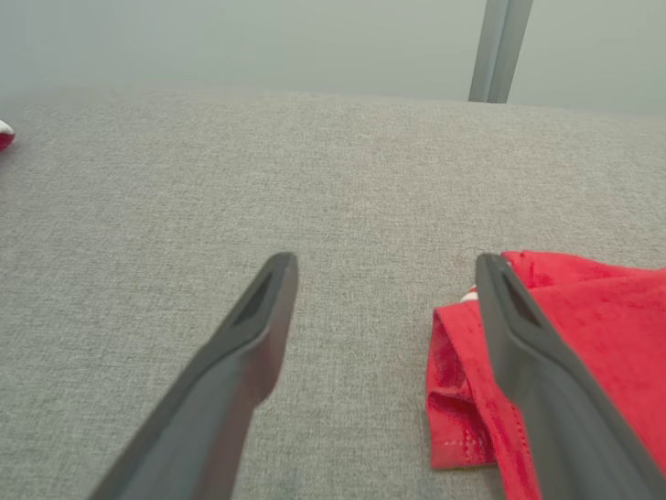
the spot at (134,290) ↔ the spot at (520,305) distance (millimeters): 169
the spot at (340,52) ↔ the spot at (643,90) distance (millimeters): 491
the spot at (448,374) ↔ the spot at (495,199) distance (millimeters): 130
